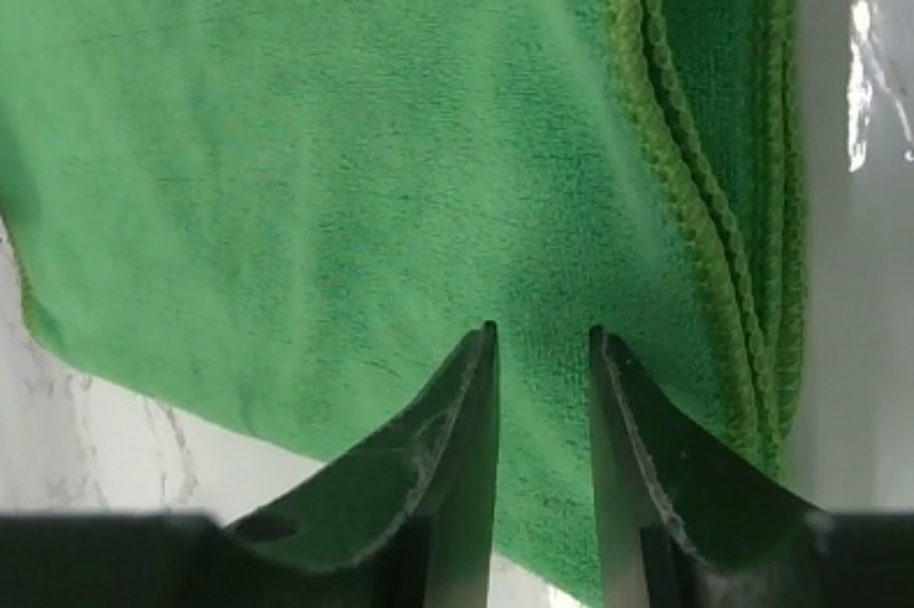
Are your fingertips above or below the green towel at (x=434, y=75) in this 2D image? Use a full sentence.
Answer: In the 2D image, the fingertips are below the green towel at (x=434, y=75).
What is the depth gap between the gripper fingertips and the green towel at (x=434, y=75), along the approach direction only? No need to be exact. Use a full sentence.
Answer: The green towel lies ahead of the gripper tips, along the gripper axis, by 5 cm.
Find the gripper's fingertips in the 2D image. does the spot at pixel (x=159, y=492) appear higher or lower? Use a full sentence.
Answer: The spot at pixel (x=159, y=492) is lower in the 2D image.
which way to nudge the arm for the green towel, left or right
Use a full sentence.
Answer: With the gripper as reference, the green towel sits to the left.
